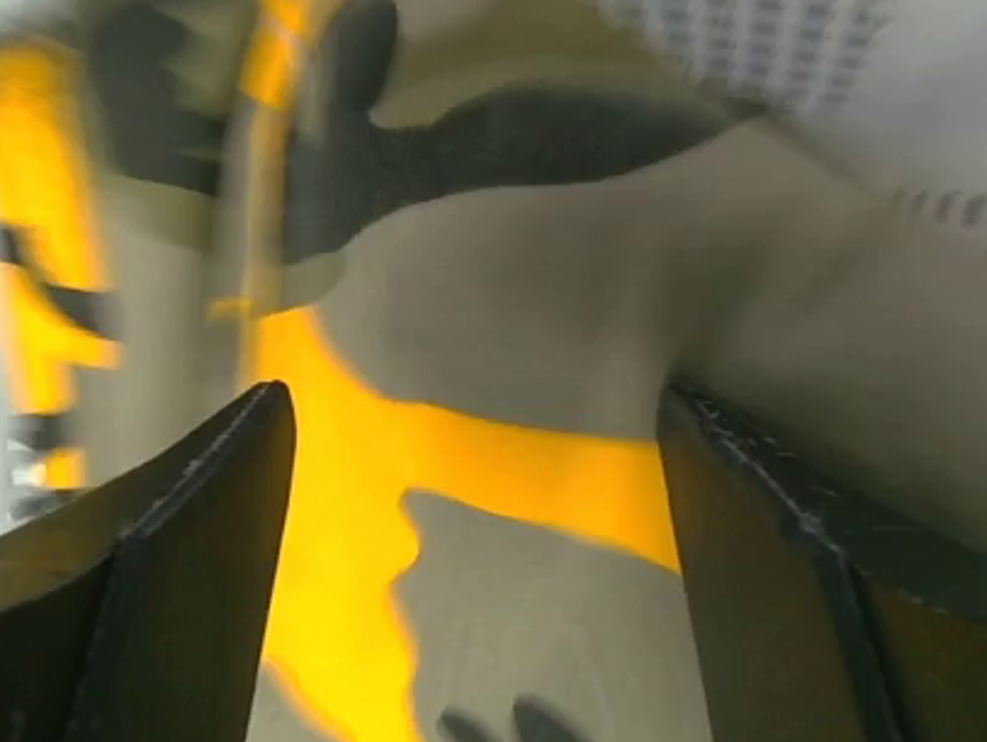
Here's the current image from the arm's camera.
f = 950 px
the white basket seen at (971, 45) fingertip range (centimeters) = 13
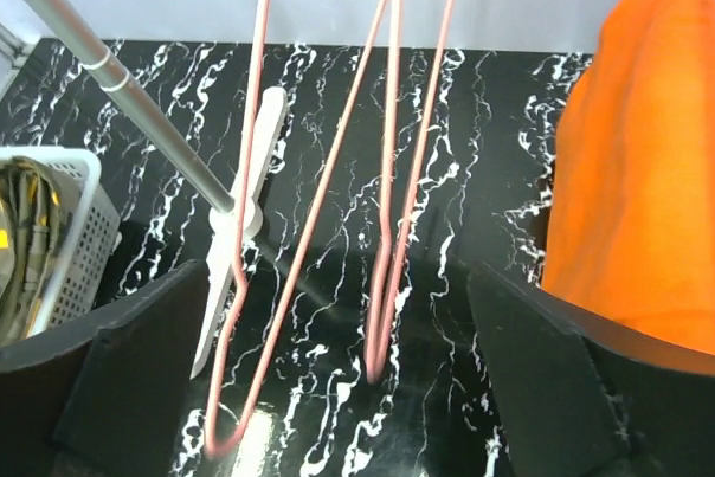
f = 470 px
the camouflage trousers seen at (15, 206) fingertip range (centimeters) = 43
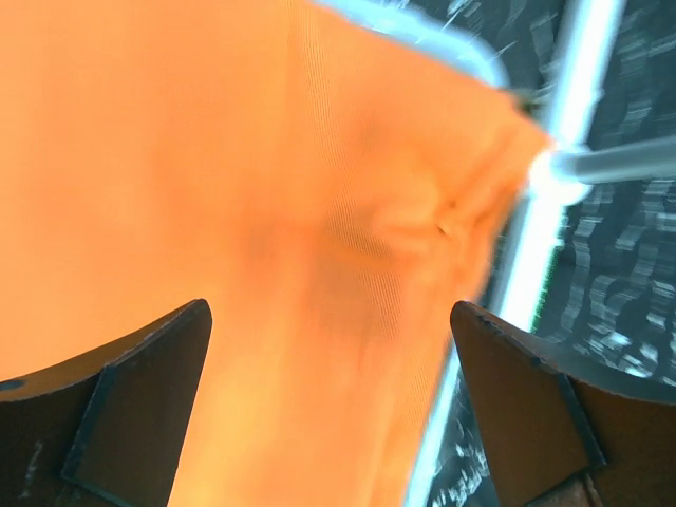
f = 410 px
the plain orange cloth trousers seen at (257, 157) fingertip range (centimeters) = 8
